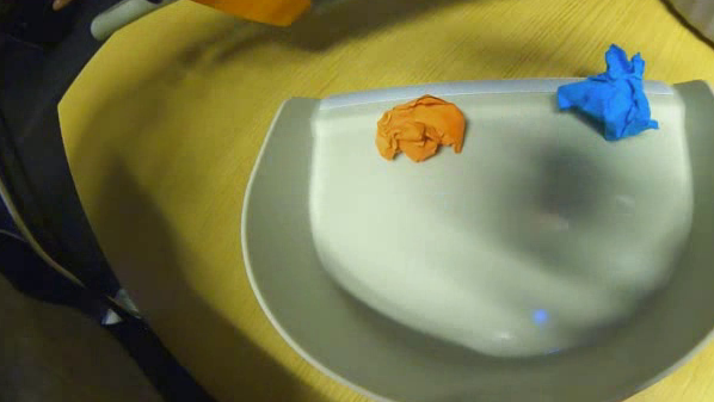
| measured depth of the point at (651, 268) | 5 in. |
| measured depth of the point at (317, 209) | 8 in. |
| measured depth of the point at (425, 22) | 10 in. |
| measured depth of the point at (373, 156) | 8 in. |
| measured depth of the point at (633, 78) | 5 in. |
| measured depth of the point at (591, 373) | 4 in. |
